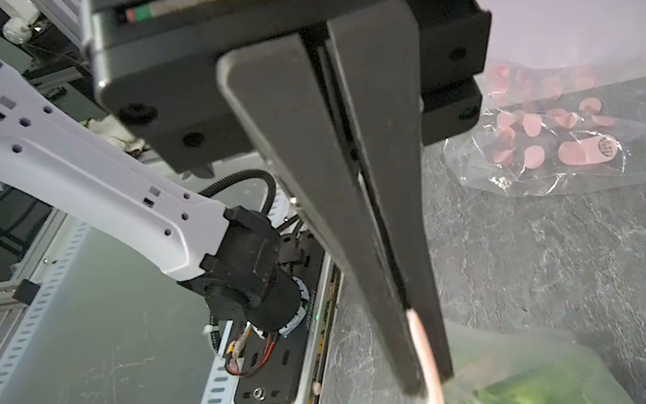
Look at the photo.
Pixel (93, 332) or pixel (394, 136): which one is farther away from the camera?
pixel (93, 332)
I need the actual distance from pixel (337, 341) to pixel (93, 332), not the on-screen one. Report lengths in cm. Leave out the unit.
38
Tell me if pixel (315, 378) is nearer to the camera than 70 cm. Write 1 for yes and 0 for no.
1
